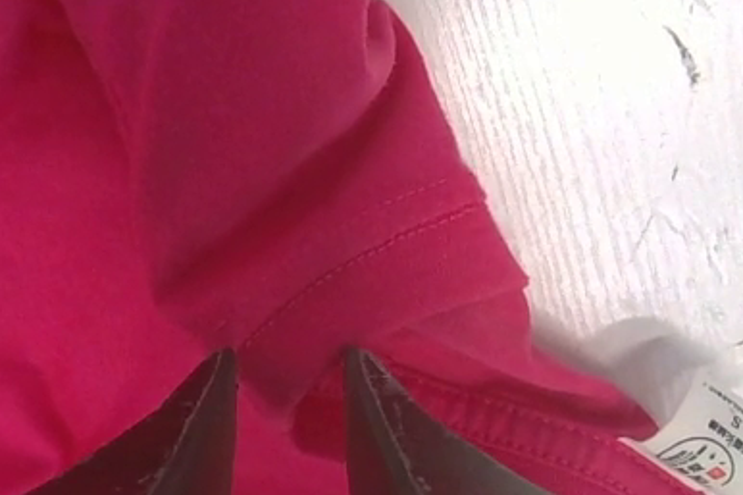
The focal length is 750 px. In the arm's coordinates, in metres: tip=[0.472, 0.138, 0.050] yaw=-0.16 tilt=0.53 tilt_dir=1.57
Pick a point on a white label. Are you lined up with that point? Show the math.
White label: pixel (722, 445)
Going straight down, the gripper lands at: (288, 366)
Gap right in the picture ≈ 0.096 m
Gap up in the picture ≈ -0.025 m
Picture right, in the arm's axes = (cos(yaw), sin(yaw)) = (cos(-0.16), sin(-0.16)) = (0.987, -0.159)
Picture up, in the arm's axes = (-sin(yaw), cos(yaw)) = (0.159, 0.987)
Move = gap right · picture right + gap up · picture up = 0.096 · (0.987, -0.159) + (-0.025) · (0.159, 0.987) = (0.091, -0.040) m
Target = tip + move = (0.472, 0.138) + (0.091, -0.040) = (0.563, 0.098) m
Length of the move = √(0.091² + (-0.040)²) = 0.099 m
Lined up (within 0.02 m)? 0.099 ≥ 0.02, so no
